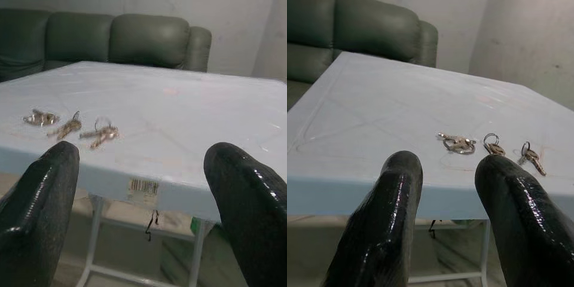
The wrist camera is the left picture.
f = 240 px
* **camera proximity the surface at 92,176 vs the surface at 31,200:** the surface at 31,200
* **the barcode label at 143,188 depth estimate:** 25.4 cm
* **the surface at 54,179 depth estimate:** 6.9 cm
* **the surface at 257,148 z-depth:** 32.9 cm
